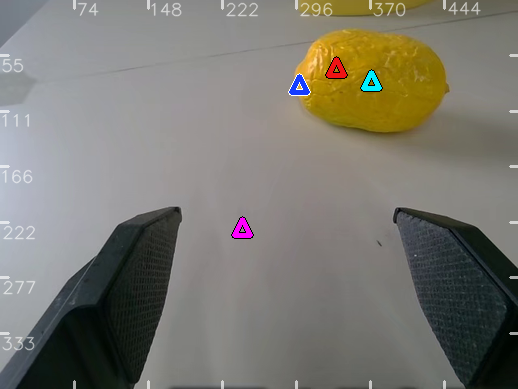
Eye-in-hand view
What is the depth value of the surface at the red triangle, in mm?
170

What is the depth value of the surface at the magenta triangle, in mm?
147

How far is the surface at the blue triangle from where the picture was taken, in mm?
188

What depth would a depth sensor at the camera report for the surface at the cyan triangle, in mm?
164

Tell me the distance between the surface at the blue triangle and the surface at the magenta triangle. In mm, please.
96

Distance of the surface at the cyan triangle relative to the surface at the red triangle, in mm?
20

